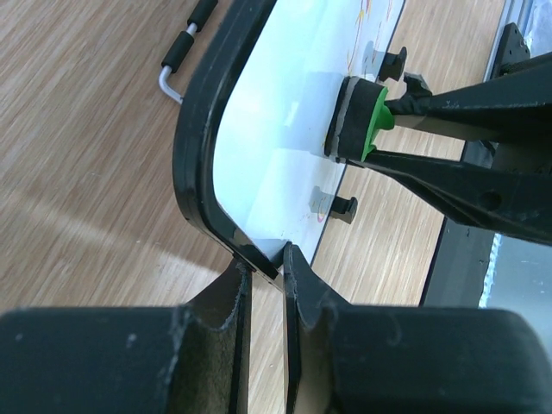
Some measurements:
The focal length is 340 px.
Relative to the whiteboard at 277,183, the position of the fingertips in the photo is lower.
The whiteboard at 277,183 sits 1.9 in from the gripper's fingertips.
